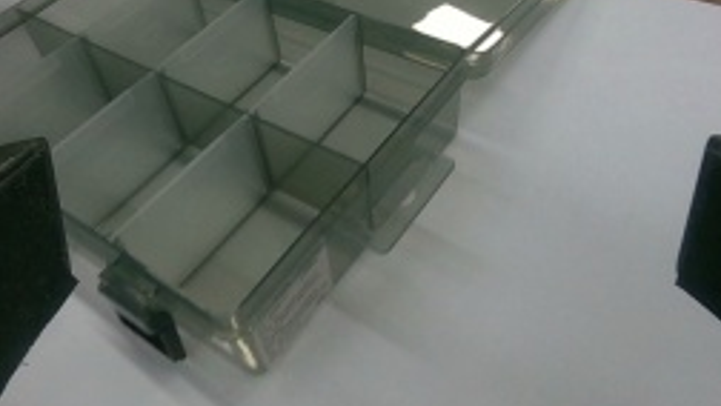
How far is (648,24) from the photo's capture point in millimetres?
289

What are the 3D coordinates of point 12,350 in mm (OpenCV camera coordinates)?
(-42, 18, 73)

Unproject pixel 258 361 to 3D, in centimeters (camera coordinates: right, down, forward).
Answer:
(-3.1, 4.7, 18.7)

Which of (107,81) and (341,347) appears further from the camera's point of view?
(107,81)

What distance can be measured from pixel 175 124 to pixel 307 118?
0.176 ft

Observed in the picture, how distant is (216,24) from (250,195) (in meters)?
0.074

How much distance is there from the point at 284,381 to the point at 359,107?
0.123m

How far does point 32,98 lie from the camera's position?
24.3 cm

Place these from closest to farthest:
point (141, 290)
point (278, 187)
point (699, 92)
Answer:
point (141, 290), point (278, 187), point (699, 92)

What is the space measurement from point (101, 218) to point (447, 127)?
0.137m

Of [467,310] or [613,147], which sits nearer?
[467,310]

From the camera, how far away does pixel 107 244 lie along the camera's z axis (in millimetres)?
179

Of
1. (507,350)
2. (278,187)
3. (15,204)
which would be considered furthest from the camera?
(278,187)

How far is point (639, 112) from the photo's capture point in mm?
255

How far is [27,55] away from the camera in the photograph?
0.278 metres

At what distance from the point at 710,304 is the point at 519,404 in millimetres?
107

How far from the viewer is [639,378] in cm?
18.8

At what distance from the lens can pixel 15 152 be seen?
7.5 cm

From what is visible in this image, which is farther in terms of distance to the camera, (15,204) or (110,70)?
(110,70)

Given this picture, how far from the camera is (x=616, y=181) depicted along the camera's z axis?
234mm

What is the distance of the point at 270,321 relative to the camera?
18.1cm

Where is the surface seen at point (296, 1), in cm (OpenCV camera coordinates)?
(-2.7, -8.4, 25.4)

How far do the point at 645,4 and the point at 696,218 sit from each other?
24.7 cm
